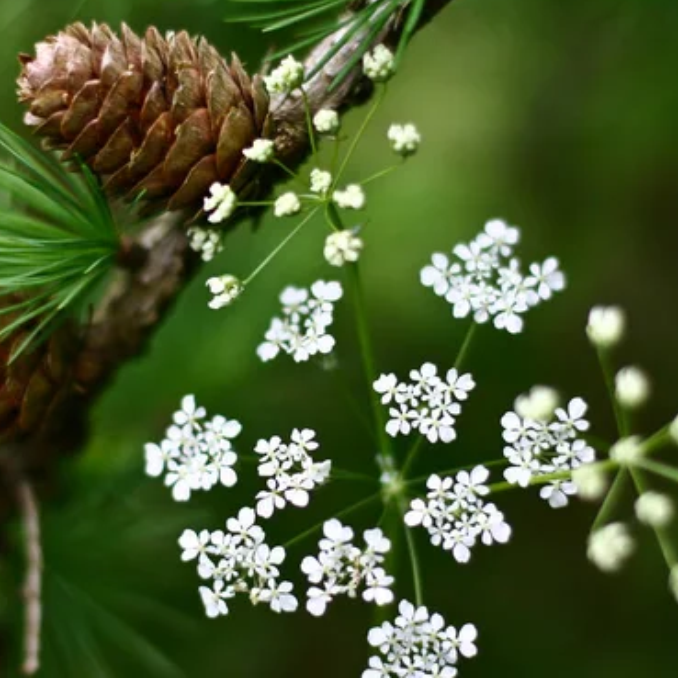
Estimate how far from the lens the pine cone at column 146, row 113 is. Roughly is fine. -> From the lens, the pine cone at column 146, row 113 is about 7 in away.
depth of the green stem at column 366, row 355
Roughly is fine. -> In this image, the depth of the green stem at column 366, row 355 is roughly 8 in.
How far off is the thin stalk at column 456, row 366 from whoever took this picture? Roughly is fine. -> The picture puts the thin stalk at column 456, row 366 at a depth of 7 in.
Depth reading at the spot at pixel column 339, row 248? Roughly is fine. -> As far as I can tell, the spot at pixel column 339, row 248 is 7 in from the camera.
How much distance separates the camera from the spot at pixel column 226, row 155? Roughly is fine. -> From the viewpoint of this photo, the spot at pixel column 226, row 155 is 7 in away.
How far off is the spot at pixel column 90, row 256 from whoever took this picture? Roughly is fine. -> Measured from the camera, the spot at pixel column 90, row 256 is 8 in away.
